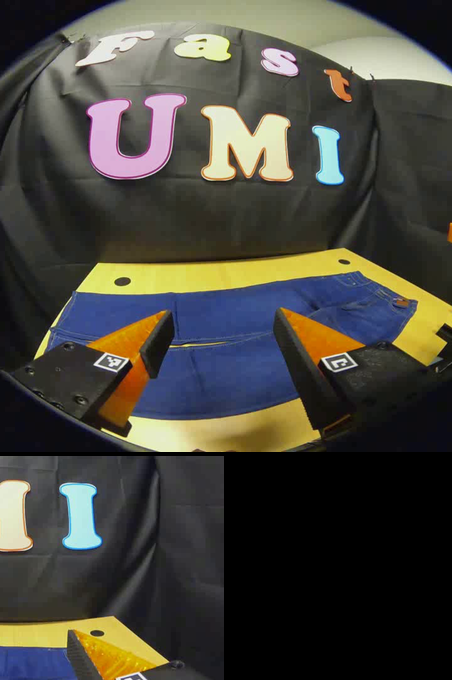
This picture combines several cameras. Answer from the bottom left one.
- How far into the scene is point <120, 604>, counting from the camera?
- About 905 millimeters.
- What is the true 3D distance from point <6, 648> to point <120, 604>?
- About 537 millimeters.
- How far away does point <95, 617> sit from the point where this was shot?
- About 836 millimeters.
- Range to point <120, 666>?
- About 108 millimeters.
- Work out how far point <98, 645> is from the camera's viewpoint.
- About 135 millimeters.
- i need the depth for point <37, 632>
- About 637 millimeters.
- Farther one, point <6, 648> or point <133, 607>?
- Point <133, 607>.
